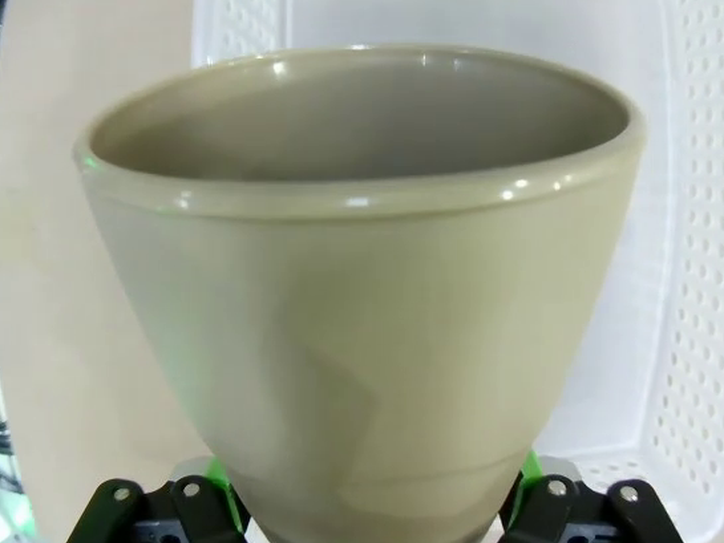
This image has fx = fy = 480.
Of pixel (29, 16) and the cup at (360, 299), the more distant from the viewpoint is pixel (29, 16).
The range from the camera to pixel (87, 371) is 23 cm.
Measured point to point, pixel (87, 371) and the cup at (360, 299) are 24 cm apart.
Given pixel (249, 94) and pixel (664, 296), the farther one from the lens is pixel (664, 296).
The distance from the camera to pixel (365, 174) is 12 cm.
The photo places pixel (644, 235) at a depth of 21 cm.
